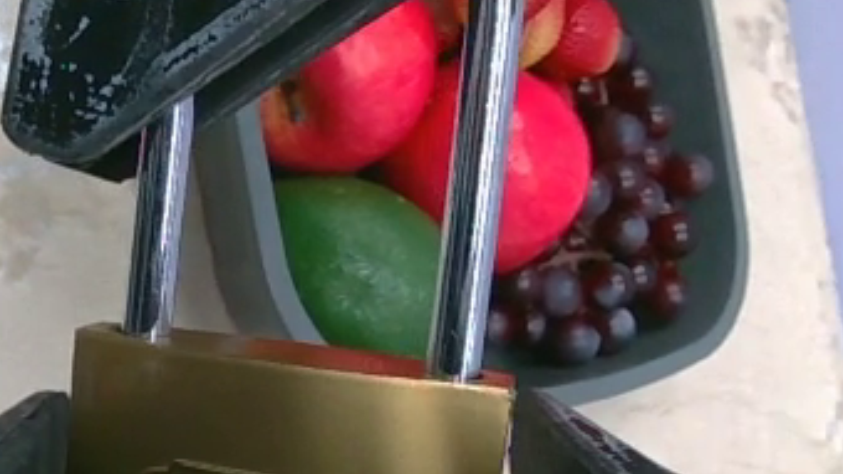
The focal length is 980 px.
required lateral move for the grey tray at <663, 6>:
Right
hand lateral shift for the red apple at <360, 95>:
2 cm to the right
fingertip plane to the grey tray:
31 cm
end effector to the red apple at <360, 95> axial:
16 cm
